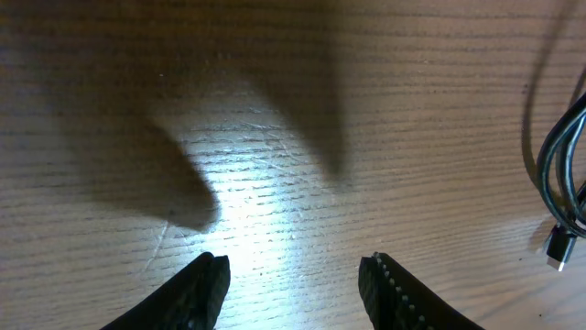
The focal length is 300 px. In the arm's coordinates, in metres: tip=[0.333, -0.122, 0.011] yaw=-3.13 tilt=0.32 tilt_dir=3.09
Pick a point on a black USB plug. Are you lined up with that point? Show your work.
Black USB plug: at (562, 242)
Spot straight below the gripper: (274, 228)
Error right in the image ~ 0.175 m
Error up in the image ~ -0.048 m
Image right, in the arm's axes = (cos(yaw), sin(yaw)) = (cos(-3.13), sin(-3.13)) = (-1.000, -0.012)
Image up, in the arm's axes = (-sin(yaw), cos(yaw)) = (0.012, -1.000)
Move = error right * image right + error up * image up = 0.175 * (-1.000, -0.012) + (-0.048) * (0.012, -1.000) = (-0.176, 0.046) m
New position = tip + move = (0.333, -0.122) + (-0.176, 0.046) = (0.157, -0.076) m
Length of the move = sqrt((-0.176)**2 + 0.046**2) = 0.182 m
Lined up (within 0.02 m)? 0.182 >= 0.02, so no
